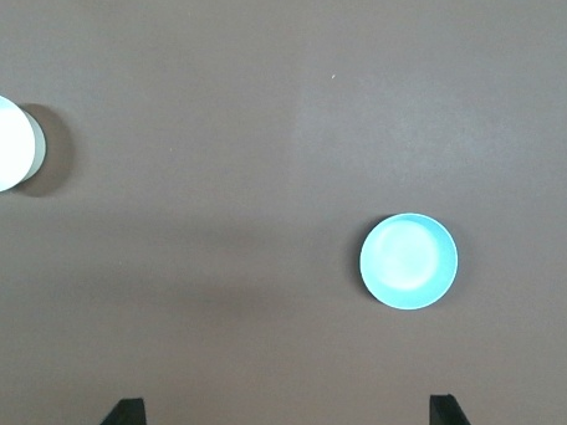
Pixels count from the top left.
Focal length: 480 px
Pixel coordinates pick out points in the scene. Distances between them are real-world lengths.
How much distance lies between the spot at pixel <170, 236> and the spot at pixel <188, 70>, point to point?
21.5 centimetres
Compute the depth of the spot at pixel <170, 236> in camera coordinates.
64.6 centimetres
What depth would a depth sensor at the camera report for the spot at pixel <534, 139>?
59.1 centimetres
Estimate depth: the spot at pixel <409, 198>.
61.2 centimetres
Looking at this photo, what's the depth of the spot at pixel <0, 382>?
68.3 centimetres
